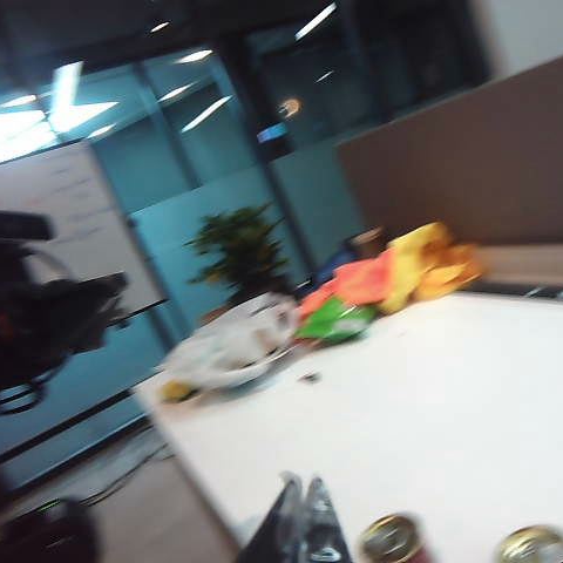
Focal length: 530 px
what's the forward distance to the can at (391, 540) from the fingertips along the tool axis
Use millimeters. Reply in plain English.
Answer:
The can at (391, 540): 196 mm.
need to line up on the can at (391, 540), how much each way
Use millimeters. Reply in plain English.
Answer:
About 32 mm to the right and 322 mm down.
